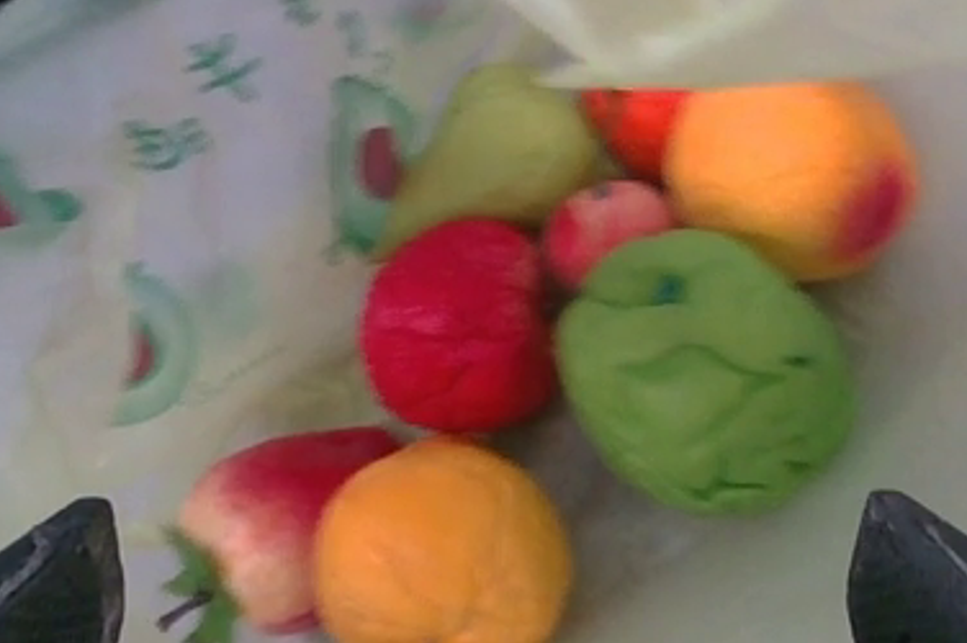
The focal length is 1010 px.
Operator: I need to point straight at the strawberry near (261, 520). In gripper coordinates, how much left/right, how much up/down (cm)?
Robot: It's 6.3 centimeters left and 14.1 centimeters down in the gripper's frame.
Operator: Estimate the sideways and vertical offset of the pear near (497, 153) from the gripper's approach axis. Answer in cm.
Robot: In gripper coordinates, pointing the fingers straight at the pear near (497, 153) calls for a shift of 0.5 centimeters right and 6.2 centimeters down.
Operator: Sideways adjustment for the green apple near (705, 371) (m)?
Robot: About 0.054 meters right, I think.
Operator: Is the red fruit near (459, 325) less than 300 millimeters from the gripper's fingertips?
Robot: Yes.
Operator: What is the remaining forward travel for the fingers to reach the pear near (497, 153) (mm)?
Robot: Approx. 228 millimeters.
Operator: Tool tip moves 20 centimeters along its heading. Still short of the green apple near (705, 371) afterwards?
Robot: No.
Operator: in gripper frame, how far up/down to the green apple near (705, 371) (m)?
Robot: You'd move 0.075 meters down.
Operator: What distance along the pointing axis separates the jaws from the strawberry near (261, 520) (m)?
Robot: Around 0.145 meters forward.
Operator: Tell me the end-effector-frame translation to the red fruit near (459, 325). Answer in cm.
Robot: The TCP reaches the red fruit near (459, 325) after a tool-frame translation of 0.7 centimeters left, 9.3 centimeters down and 17.6 centimeters forward.
